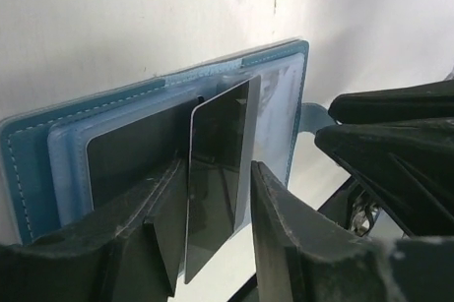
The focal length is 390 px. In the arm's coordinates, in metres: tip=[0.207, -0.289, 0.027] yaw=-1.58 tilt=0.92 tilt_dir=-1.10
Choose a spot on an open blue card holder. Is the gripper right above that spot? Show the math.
Open blue card holder: at (32, 168)
Where the gripper would land: (199, 155)
Offset right in the picture ≈ -0.058 m
Offset up in the picture ≈ 0.021 m, after correcting for the viewing angle (in raw pixels, the point is below the landing spot)
Picture right, in the arm's axes = (cos(yaw), sin(yaw)) = (cos(-1.58), sin(-1.58)) = (-0.009, -1.000)
Picture up, in the arm's axes = (-sin(yaw), cos(yaw)) = (1.000, -0.009)
Move = offset right × picture right + offset up × picture up = -0.058 × (-0.009, -1.000) + 0.021 × (1.000, -0.009) = (0.022, 0.058) m
New position = tip + move = (0.207, -0.289) + (0.022, 0.058) = (0.229, -0.231) m
Length of the move = √(0.022² + 0.058²) = 0.062 m
Lined up (within 0.02 m)? 0.062 ≥ 0.02, so no
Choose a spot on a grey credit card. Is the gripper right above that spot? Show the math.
Grey credit card: at (224, 130)
Where the gripper would land: (199, 155)
Offset right in the picture ≈ 0.017 m
Offset up in the picture ≈ 0.004 m
Picture right, in the arm's axes = (cos(yaw), sin(yaw)) = (cos(-1.58), sin(-1.58)) = (-0.009, -1.000)
Picture up, in the arm's axes = (-sin(yaw), cos(yaw)) = (1.000, -0.009)
Move = offset right × picture right + offset up × picture up = 0.017 × (-0.009, -1.000) + 0.004 × (1.000, -0.009) = (0.004, -0.017) m
New position = tip + move = (0.207, -0.289) + (0.004, -0.017) = (0.211, -0.306) m
Length of the move = √(0.004² + (-0.017)²) = 0.017 m
Lined up (within 0.02 m)? 0.017 < 0.02, so yes
